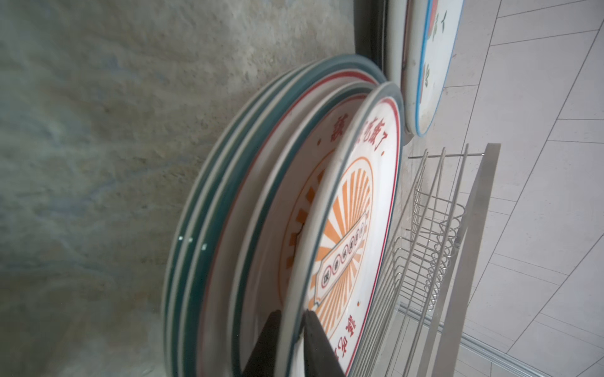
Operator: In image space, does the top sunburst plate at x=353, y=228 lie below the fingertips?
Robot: no
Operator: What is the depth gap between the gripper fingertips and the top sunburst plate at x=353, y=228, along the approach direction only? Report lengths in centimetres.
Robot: 6.1 centimetres
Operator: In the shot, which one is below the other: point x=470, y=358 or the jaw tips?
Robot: point x=470, y=358
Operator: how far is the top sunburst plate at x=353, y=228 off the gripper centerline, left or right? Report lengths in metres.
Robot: 0.045 metres right
